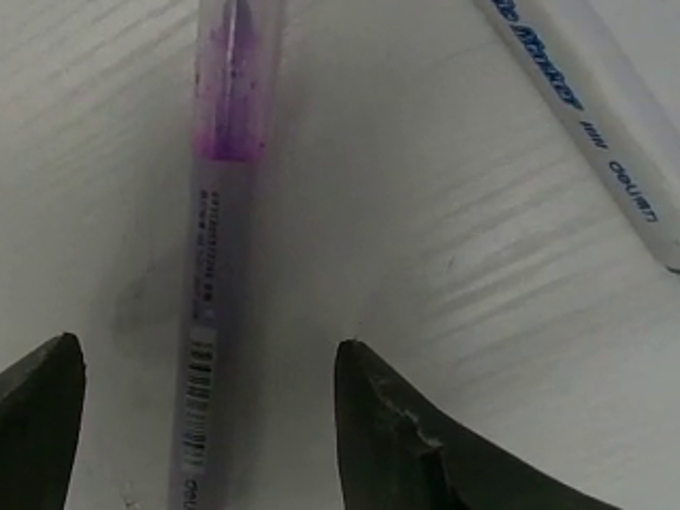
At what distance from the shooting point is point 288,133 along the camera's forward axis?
0.467ft

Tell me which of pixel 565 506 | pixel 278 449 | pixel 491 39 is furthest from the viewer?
pixel 278 449

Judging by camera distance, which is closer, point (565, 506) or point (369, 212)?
point (565, 506)

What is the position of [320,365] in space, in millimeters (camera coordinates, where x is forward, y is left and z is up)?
(155, 4, -21)

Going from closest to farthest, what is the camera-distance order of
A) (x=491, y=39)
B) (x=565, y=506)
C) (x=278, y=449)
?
(x=565, y=506)
(x=491, y=39)
(x=278, y=449)

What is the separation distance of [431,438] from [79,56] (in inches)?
3.37

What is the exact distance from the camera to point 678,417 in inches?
6.31

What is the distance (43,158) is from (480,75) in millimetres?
76

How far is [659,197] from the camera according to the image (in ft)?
0.46

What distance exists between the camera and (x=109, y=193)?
0.473 feet

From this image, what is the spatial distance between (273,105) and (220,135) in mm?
10

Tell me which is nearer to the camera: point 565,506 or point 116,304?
point 565,506

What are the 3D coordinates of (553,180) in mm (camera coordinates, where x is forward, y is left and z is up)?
(146, -36, 13)

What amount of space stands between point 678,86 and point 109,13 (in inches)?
3.69

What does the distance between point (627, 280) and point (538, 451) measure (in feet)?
0.12

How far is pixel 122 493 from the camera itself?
0.16 metres

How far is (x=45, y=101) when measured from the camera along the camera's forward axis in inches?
5.48

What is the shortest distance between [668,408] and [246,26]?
0.336 ft

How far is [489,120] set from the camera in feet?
0.47

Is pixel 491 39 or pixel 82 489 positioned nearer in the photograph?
pixel 491 39

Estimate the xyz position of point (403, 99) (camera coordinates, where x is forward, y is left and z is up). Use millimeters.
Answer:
(141, -10, 26)

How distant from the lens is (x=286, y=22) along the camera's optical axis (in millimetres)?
137

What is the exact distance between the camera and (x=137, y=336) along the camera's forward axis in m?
0.15
